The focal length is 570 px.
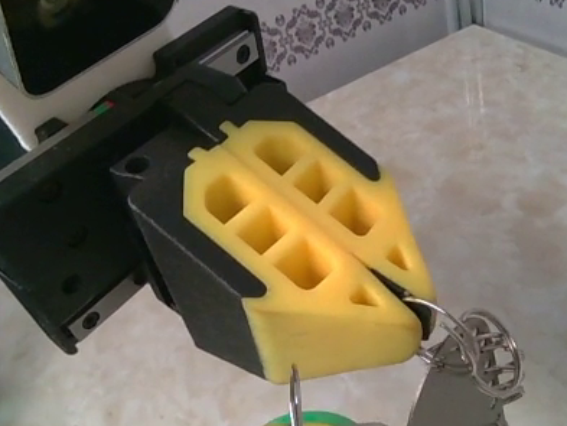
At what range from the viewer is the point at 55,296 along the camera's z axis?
145 millimetres

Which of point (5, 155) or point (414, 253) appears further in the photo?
point (5, 155)

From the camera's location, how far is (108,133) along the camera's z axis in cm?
13.7

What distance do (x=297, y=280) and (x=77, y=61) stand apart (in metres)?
0.066

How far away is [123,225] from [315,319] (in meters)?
0.063

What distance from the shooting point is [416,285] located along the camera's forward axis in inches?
4.90

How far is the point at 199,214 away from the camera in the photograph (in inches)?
4.92

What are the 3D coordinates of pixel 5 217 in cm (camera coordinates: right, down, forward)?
(-6.1, 0.1, 12.5)

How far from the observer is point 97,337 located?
524 millimetres

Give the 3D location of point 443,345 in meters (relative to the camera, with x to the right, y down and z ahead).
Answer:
(0.037, 0.031, 0.130)

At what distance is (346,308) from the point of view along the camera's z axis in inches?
4.69

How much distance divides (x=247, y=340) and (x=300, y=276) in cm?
1.9

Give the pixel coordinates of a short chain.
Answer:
(485,354)

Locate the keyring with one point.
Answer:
(440,316)

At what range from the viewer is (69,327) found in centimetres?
15.9

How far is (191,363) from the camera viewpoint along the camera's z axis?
468 millimetres

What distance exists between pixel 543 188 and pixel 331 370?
1.455 ft

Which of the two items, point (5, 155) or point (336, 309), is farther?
point (5, 155)
